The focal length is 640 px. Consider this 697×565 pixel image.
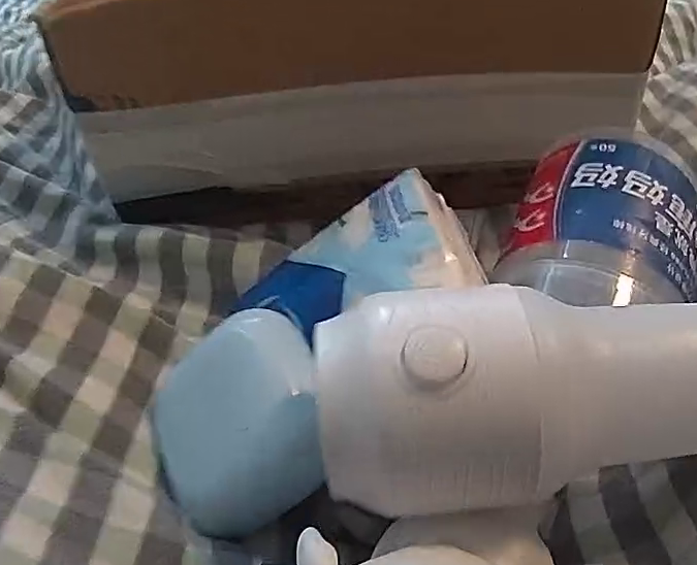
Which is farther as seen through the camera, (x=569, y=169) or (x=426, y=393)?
(x=569, y=169)

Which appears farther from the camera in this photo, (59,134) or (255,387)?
(59,134)

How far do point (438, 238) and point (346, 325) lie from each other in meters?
0.055

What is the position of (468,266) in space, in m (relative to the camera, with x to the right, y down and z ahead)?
(0.030, -0.004, 0.157)

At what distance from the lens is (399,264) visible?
15.6 cm

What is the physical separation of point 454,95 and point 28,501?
187 millimetres

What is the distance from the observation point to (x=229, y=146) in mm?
234

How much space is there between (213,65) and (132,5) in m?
0.037

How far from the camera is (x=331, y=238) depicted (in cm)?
17.6

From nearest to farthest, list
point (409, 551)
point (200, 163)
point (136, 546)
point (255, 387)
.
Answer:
point (409, 551)
point (136, 546)
point (255, 387)
point (200, 163)

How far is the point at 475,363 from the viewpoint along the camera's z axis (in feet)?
0.331

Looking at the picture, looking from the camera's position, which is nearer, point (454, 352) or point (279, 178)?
point (454, 352)

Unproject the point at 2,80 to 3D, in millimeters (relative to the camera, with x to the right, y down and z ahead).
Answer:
(-254, -160, 404)

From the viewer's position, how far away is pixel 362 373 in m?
0.104

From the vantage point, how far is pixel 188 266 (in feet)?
0.712

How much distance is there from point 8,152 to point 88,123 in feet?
0.281

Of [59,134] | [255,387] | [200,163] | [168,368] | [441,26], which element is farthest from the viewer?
[59,134]

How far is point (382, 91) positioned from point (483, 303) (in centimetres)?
13.5

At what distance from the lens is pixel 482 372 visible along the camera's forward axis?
0.100m

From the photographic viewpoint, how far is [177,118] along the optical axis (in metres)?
0.223

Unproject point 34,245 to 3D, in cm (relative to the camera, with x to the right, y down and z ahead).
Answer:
(-11.3, -1.8, 21.0)

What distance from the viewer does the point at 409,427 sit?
0.101 m

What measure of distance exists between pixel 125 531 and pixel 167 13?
0.161 metres
